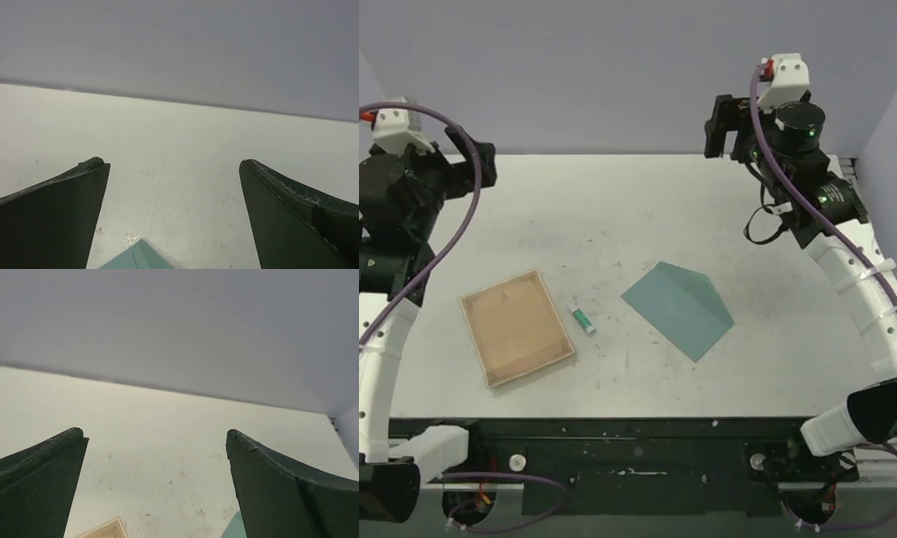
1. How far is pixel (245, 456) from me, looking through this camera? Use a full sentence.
The depth of pixel (245, 456) is 11.7 centimetres.
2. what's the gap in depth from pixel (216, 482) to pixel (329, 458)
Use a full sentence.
The camera's distance to pixel (329, 458) is greater than its distance to pixel (216, 482) by 20.0 centimetres.
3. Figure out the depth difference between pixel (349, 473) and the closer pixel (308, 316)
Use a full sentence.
Seen from the camera, pixel (349, 473) lies further off than pixel (308, 316) by about 24.8 centimetres.
